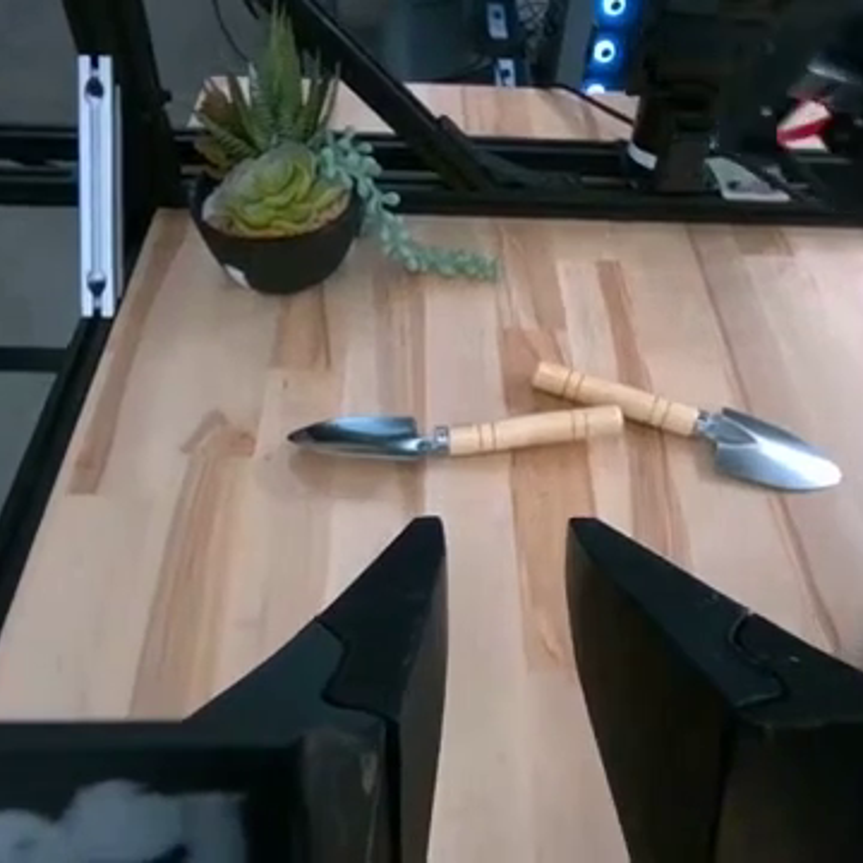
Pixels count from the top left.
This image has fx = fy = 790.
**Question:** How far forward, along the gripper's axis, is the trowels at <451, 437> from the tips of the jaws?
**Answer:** 11.2 in.

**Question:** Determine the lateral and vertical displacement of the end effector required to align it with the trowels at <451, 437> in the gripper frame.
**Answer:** 0.3 in left, then 3.7 in down.

